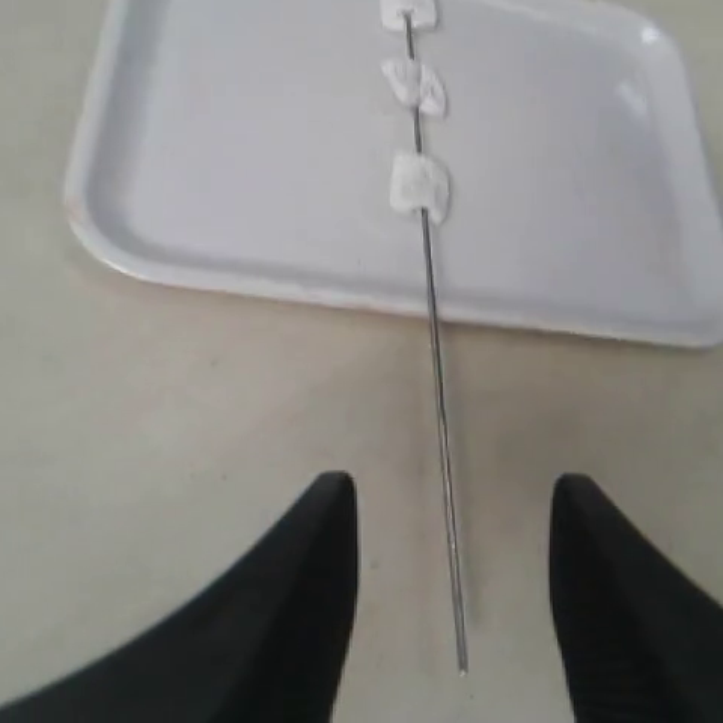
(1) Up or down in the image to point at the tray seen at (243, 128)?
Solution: Up.
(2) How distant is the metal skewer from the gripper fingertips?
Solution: Roughly 256 mm.
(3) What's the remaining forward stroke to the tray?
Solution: Roughly 177 mm.
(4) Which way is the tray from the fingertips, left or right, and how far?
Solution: Left by 76 mm.
